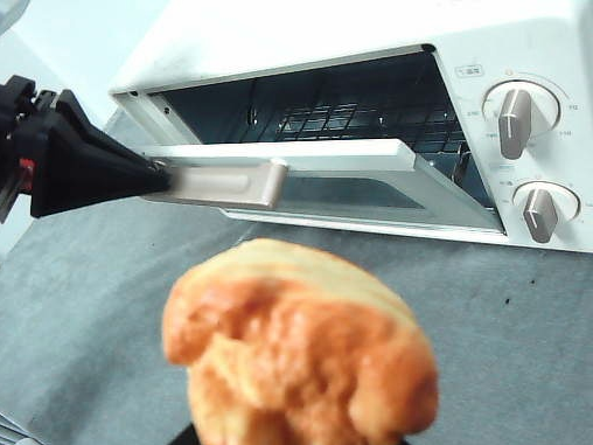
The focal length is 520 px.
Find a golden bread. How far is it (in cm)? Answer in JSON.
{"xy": [299, 374], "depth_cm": 7.9}
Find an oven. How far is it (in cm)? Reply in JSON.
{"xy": [369, 35], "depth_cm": 27.5}
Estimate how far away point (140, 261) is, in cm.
64.9
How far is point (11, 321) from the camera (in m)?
0.73
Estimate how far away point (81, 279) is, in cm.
69.9
